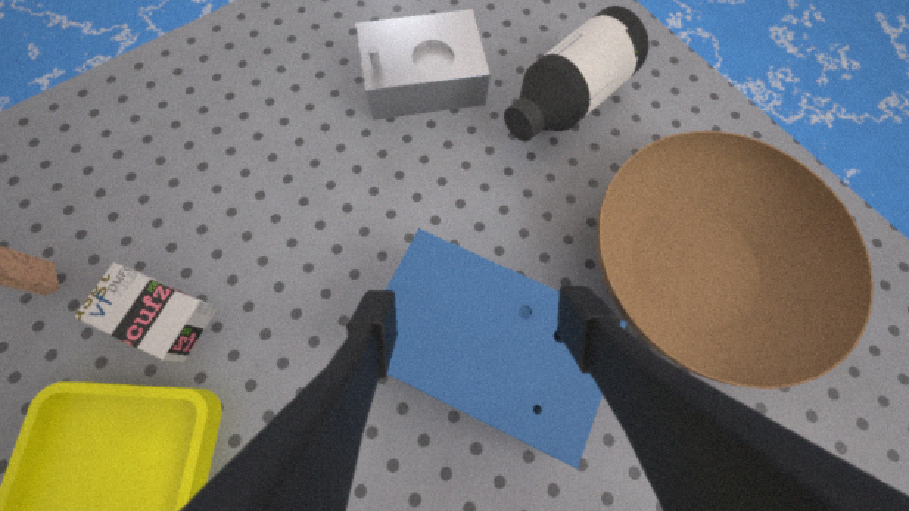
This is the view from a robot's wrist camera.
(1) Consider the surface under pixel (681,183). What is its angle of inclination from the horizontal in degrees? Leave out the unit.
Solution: 33
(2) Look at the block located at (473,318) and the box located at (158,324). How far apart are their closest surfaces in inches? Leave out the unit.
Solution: 4.5
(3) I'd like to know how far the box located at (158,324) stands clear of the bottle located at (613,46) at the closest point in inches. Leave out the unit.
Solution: 10.1
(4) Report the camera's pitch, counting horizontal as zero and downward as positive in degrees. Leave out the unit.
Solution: 71
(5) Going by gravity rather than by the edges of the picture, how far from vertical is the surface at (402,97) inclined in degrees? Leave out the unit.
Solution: 0
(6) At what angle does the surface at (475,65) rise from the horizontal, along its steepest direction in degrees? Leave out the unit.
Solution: 0
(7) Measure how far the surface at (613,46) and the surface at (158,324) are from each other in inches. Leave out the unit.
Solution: 14.8
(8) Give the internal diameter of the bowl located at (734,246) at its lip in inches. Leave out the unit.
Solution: 6.9
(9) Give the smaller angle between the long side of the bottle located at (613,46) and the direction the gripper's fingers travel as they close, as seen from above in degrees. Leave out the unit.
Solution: 42
